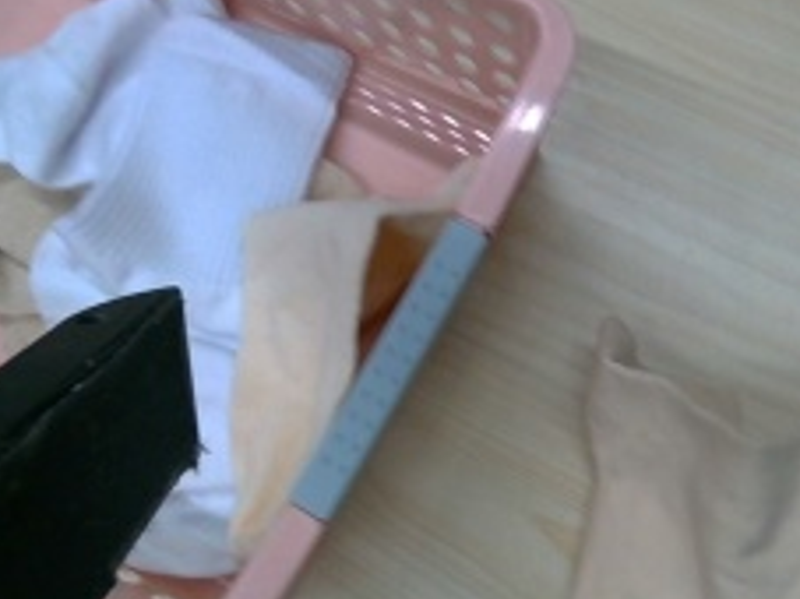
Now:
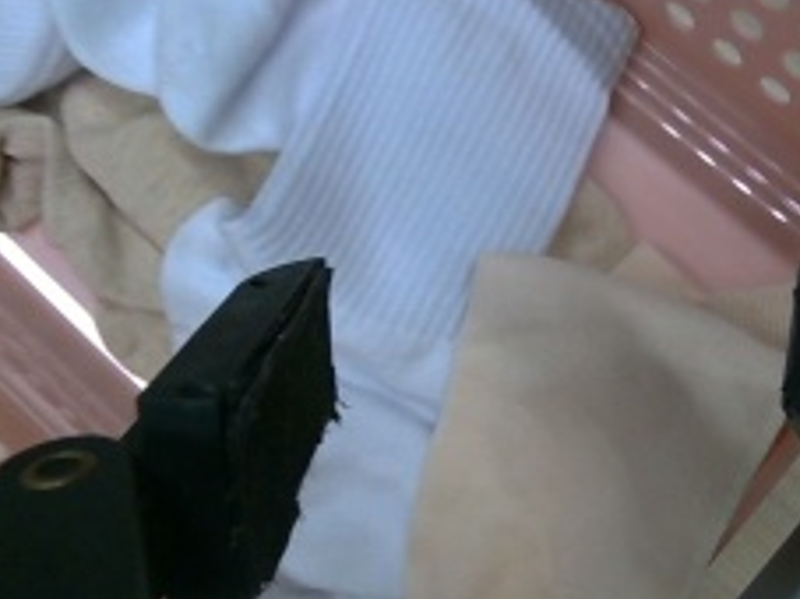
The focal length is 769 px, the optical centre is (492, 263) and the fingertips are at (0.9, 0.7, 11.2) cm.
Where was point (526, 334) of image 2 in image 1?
[277, 259]
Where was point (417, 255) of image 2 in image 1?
[208, 232]
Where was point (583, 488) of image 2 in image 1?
[334, 357]
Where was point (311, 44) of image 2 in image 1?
[117, 109]
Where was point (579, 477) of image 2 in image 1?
[331, 350]
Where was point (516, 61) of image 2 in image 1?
[259, 91]
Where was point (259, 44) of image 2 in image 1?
[75, 112]
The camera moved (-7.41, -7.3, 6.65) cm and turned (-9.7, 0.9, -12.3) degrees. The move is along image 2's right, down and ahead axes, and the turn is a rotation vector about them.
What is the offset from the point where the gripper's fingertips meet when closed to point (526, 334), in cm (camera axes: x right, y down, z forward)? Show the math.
Match in image 1: (277, 259)
Lens distortion: small
Corrected for the turn = (277, 259) rotated by (9.7, -0.9, 12.3) degrees = (280, 79)
Shift in y = 79 - 334 = -255 px
Pixels from centre = 79 - 263 = -184 px
Depth = (focal length · move down - pixels from centre · move ahead) / shift = (769 · (-7.3) - (-184) · 6.65) / (-255) = (-5613.7 - (-1223.6)) / (-255) = -4390.1 / (-255) = 17.2 cm
Right of the camera = (x - centre x) · depth / focal length = (526 - 492) · 17.2 / 769 = 0.8 cm
Down from the camera = (y - centre y) · depth / focal length = (334 - 263) · 17.2 / 769 = 1.6 cm
Offset = (right, down, depth) - fingertips = (0.8, 1.6, 17.2) - (0.9, 0.7, 11.2) = (-0.1, 0.9, 6.0) cm
Is that point where the fingertips would close? no
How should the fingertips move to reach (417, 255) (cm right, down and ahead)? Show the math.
Match in image 1: (208, 232)
Lens distortion: small
Corrected for the turn = (208, 232) rotated by (9.7, -0.9, 12.3) degrees = (214, 36)
Shift in y = 36 - 255 = -219 px
Pixels from centre = 36 - 263 = -227 px
Depth = (focal length · move down - pixels from centre · move ahead) / shift = (769 · (-7.3) - (-227) · 6.65) / (-219) = (-5613.7 - (-1509.55)) / (-219) = -4104.15 / (-219) = 18.7 cm
Right of the camera = (x - centre x) · depth / focal length = (417 - 492) · 18.7 / 769 = -1.8 cm
Down from the camera = (y - centre y) · depth / focal length = (255 - 263) · 18.7 / 769 = -0.2 cm
Offset = (right, down, depth) - fingertips = (-1.8, -0.2, 18.7) - (0.9, 0.7, 11.2) = (-2.7, -0.9, 7.5) cm
Is that point where the fingertips would close? no
